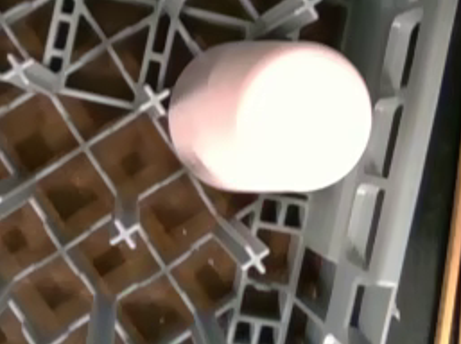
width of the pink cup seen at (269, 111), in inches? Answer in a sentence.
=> The width of the pink cup seen at (269, 111) is 2.4 in.
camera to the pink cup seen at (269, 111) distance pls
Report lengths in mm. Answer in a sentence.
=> From where the picture was taken, the pink cup seen at (269, 111) is about 220 mm away.
